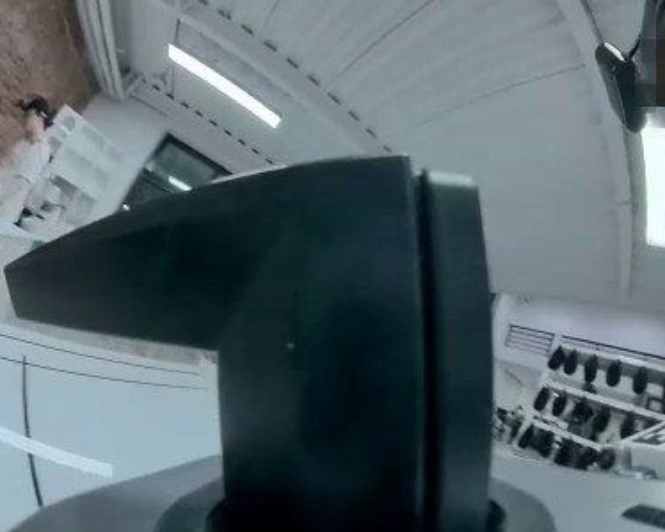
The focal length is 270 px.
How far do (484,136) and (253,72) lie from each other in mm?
2169

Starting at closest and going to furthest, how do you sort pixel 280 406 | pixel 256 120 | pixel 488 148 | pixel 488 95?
pixel 280 406
pixel 488 95
pixel 488 148
pixel 256 120

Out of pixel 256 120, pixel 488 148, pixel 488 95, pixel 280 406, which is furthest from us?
pixel 256 120

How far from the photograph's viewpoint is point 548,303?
20.951 feet

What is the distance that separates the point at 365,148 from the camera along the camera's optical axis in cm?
253.6

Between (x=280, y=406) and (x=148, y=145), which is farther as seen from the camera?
(x=148, y=145)

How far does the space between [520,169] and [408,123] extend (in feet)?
3.437

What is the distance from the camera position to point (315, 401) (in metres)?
0.066

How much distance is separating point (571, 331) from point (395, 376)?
8.436 metres

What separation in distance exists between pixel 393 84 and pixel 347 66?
392 millimetres

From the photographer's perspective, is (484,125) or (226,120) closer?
(484,125)

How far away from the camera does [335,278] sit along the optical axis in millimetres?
72

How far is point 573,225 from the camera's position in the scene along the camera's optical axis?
2124mm

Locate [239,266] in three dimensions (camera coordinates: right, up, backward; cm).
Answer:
(-2.7, 0.0, -7.5)

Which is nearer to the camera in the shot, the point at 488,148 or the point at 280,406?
the point at 280,406

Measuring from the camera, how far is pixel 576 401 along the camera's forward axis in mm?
1770

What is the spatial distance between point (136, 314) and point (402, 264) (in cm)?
8.5

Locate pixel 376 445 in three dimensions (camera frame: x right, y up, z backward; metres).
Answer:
(0.012, -0.048, -0.062)

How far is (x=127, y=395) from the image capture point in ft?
1.126

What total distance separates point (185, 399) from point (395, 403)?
52.6 centimetres

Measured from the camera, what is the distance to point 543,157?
1.777 metres

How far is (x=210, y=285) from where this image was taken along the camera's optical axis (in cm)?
7.5

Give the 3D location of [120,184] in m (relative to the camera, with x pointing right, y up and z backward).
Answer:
(-2.681, 1.123, -2.964)
